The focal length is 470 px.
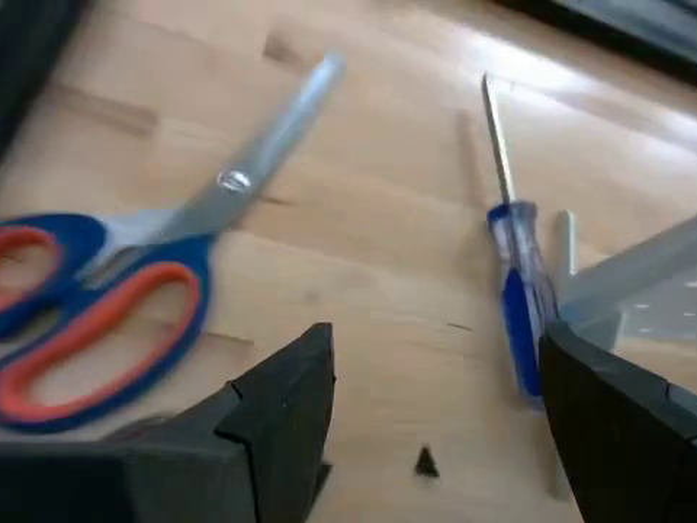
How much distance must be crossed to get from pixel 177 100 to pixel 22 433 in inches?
5.68

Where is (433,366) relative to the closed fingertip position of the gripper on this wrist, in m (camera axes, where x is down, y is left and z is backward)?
(0.027, -0.017, -0.098)

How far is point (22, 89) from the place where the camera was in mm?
204

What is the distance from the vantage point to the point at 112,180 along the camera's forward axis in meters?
0.204

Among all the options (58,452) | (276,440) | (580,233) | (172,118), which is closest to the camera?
(58,452)

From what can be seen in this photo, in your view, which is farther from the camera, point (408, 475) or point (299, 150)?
point (299, 150)

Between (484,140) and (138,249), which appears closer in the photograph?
(138,249)

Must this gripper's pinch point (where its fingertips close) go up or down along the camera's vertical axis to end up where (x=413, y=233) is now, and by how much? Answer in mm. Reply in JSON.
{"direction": "up", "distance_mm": 34}

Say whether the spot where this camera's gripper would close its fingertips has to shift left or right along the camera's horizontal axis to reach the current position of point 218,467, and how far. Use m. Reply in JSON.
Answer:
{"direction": "left", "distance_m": 0.035}

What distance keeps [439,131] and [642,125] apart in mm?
142

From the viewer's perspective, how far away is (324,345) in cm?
9.4

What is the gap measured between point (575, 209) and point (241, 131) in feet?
0.585

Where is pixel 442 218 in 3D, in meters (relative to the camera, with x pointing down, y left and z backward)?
(-0.021, -0.046, -0.229)

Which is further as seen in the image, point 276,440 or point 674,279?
point 674,279

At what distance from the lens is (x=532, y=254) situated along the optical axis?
0.216 metres

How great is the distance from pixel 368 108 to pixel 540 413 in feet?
0.560

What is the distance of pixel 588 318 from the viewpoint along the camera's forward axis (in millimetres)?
206

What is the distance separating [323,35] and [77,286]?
0.167 m

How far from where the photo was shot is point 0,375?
170 mm

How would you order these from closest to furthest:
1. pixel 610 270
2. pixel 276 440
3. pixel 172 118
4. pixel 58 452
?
pixel 58 452, pixel 276 440, pixel 610 270, pixel 172 118

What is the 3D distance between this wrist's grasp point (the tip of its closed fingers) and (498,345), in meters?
0.120

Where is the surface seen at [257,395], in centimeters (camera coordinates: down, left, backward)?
(2.0, 1.3, -7.1)

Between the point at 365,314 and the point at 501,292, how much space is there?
0.068 metres

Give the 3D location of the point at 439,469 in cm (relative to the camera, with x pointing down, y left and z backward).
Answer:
(8.7, -3.8, -19.3)

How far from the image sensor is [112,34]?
0.224 meters

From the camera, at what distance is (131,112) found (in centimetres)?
21.5

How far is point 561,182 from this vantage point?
251 mm
